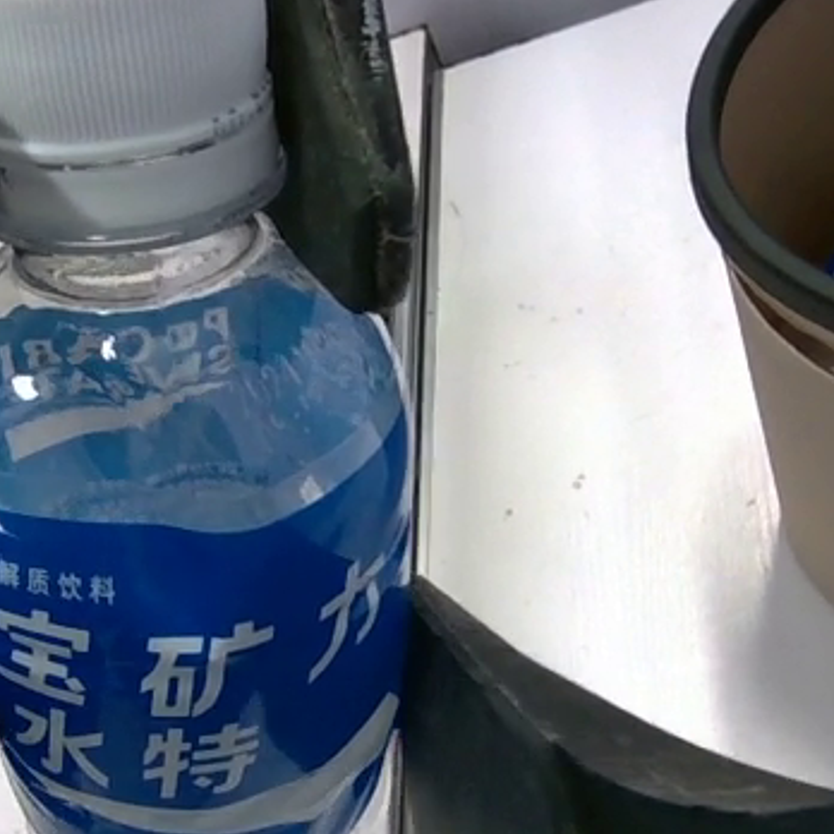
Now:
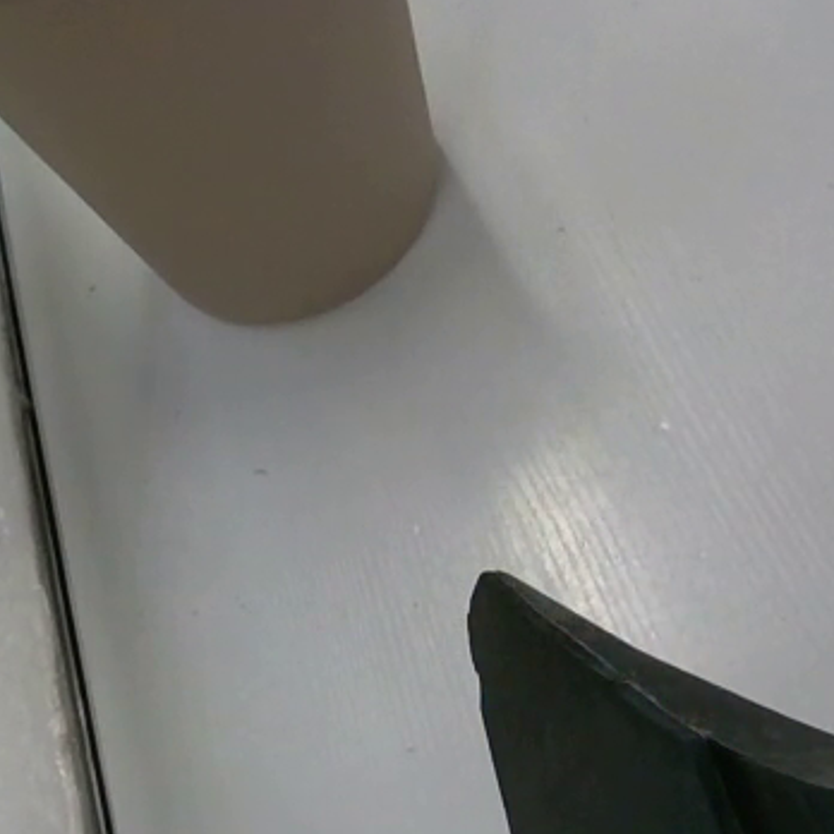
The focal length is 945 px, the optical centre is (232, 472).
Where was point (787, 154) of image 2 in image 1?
out of view
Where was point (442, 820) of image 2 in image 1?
out of view
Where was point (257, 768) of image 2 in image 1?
out of view
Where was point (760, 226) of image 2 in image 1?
out of view
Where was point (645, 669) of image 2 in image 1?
on the gripper
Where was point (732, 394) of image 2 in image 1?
out of view
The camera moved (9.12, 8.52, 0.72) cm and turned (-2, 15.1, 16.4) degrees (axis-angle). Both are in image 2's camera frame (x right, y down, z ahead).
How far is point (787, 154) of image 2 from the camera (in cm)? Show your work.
Match in image 1: out of view, so can't triangulate
Depth by eye ≈ 40.7 cm
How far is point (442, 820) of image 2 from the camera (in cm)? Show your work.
Match in image 1: out of view, so can't triangulate
Depth by eye ≈ 36.5 cm
